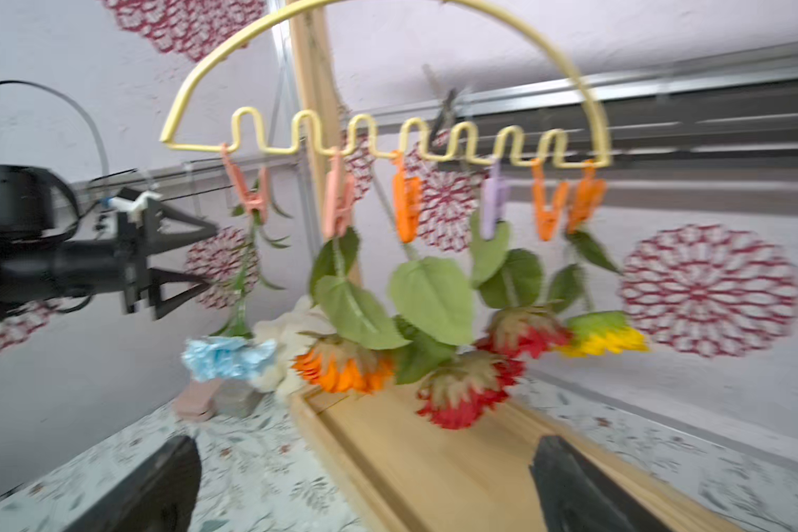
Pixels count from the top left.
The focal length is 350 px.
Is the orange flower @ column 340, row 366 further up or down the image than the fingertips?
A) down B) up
B
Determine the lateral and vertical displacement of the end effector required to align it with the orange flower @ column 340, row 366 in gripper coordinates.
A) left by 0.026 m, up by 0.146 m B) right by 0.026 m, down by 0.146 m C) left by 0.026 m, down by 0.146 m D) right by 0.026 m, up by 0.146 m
C
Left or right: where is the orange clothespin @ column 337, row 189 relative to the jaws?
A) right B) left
B
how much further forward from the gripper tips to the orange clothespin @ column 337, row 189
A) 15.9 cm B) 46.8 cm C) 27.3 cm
C
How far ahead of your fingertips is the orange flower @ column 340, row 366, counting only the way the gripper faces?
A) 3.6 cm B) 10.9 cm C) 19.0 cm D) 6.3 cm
C
